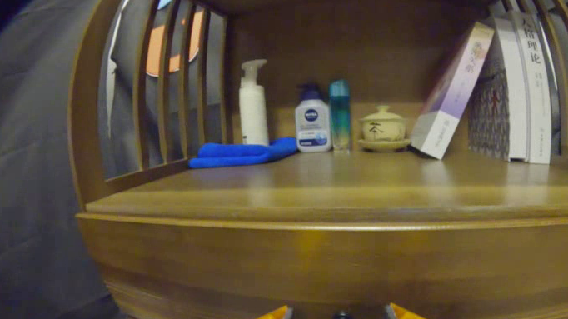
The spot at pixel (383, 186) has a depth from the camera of seven inches.
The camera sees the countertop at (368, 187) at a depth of seven inches.
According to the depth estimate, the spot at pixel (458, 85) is ten inches from the camera.
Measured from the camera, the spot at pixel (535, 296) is three inches away.
